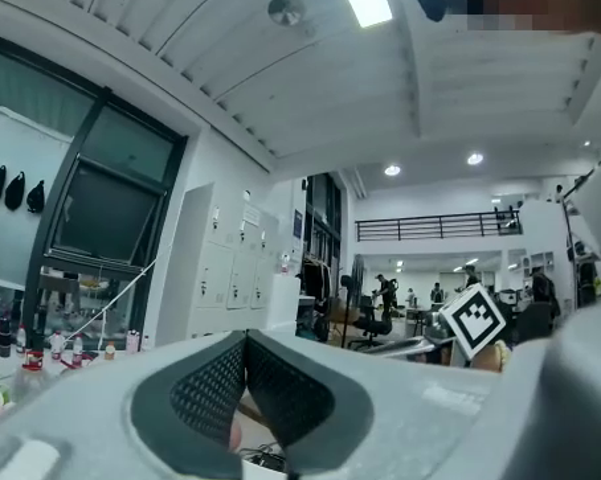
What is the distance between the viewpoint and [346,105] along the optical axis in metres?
1.84

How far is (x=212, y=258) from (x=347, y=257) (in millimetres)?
5526

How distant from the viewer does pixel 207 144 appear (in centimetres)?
175.6

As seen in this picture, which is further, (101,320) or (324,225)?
(324,225)

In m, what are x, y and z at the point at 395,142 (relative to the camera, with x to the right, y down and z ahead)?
(1.088, -1.054, 2.090)

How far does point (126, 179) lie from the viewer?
123.5 cm

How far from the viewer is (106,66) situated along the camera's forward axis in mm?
772

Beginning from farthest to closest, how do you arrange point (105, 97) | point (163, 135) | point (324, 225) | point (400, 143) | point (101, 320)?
point (324, 225)
point (400, 143)
point (163, 135)
point (101, 320)
point (105, 97)

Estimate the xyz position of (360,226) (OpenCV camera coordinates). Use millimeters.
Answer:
(2064, -441, 6973)

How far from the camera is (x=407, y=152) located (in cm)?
212.5

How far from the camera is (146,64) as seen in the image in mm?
1010

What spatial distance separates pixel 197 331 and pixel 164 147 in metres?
1.92

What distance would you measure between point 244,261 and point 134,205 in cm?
116.8

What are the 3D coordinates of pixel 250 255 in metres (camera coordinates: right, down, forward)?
(-0.414, 0.137, 1.654)

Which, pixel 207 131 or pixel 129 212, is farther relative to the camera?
pixel 207 131

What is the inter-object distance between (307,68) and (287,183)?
6.352 feet

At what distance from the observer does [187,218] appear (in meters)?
1.37

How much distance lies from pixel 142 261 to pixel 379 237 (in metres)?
6.57

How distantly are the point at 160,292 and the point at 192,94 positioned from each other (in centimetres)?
189.3

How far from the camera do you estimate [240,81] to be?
4.966ft

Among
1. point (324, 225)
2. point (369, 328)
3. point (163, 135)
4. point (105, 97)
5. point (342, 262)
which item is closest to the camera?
point (105, 97)

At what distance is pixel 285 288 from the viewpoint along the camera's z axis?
6.887 ft

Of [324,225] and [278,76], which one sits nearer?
[278,76]
